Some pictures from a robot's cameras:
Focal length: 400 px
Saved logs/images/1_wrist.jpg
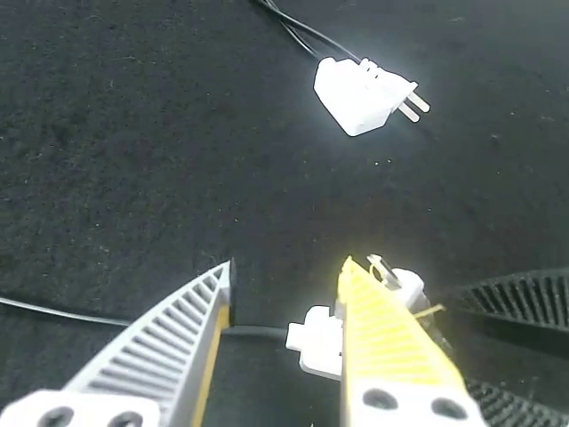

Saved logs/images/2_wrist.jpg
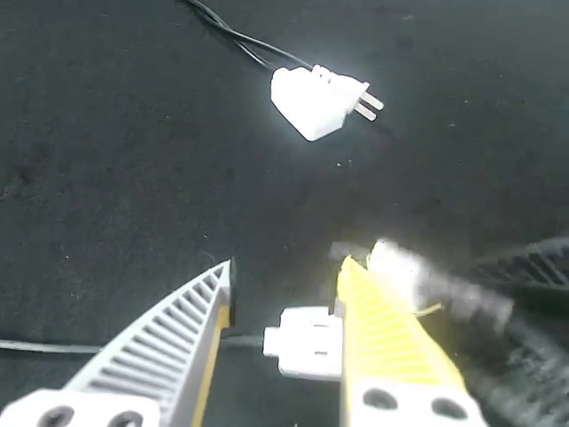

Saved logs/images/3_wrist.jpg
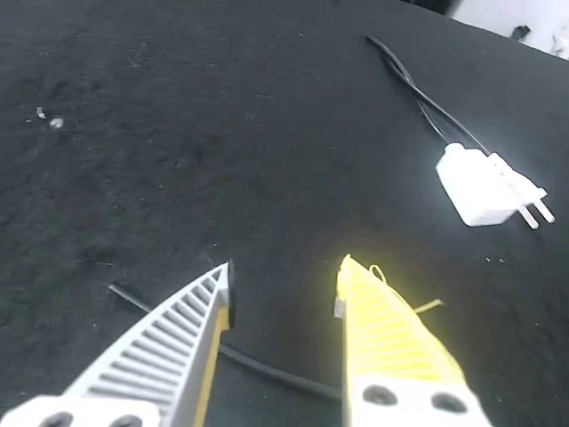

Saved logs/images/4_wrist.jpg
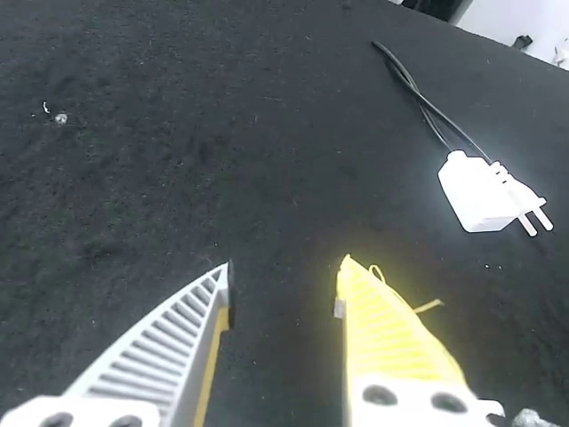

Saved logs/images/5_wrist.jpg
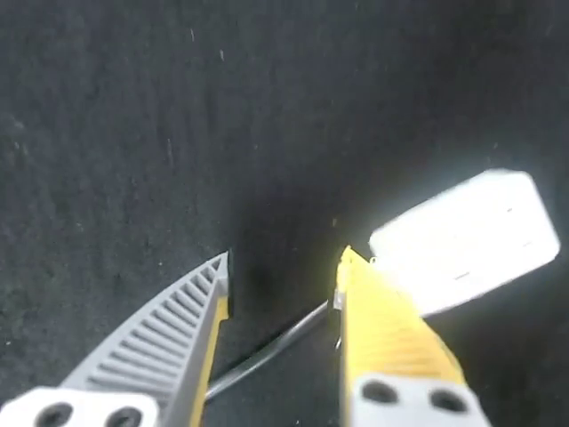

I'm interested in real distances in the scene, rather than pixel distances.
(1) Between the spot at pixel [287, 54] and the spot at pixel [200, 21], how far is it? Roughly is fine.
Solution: Approximately 3 cm.
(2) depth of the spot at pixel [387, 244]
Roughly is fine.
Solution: Approximately 13 cm.
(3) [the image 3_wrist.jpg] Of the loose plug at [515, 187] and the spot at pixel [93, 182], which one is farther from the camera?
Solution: The loose plug at [515, 187].
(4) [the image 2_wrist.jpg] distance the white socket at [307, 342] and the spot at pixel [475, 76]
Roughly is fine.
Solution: Approximately 25 cm.
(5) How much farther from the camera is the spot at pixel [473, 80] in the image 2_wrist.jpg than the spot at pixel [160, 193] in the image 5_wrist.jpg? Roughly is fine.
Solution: 18 cm.
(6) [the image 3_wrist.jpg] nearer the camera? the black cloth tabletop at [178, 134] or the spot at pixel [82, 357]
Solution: The spot at pixel [82, 357].
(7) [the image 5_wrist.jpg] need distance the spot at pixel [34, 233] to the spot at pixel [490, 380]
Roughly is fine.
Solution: Approximately 16 cm.
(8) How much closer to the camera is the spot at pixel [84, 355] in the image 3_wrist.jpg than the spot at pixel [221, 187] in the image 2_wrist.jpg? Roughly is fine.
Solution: 7 cm.
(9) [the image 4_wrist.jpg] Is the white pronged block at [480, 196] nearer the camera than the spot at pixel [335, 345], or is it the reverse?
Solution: The spot at pixel [335, 345].
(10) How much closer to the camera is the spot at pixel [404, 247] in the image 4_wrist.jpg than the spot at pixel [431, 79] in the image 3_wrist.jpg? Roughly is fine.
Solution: 9 cm.
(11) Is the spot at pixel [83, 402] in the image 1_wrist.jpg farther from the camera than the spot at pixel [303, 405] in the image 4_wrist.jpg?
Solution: No.
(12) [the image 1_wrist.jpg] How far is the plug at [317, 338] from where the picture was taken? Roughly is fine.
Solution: Approximately 18 cm.
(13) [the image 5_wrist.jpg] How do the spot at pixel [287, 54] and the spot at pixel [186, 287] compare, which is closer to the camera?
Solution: The spot at pixel [186, 287].
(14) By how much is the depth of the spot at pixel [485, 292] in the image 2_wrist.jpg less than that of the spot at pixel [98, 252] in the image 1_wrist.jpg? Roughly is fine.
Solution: 8 cm.
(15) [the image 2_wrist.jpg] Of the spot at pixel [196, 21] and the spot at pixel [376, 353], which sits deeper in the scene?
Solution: The spot at pixel [196, 21].
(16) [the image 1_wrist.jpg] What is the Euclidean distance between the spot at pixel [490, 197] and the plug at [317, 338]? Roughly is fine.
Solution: Approximately 15 cm.
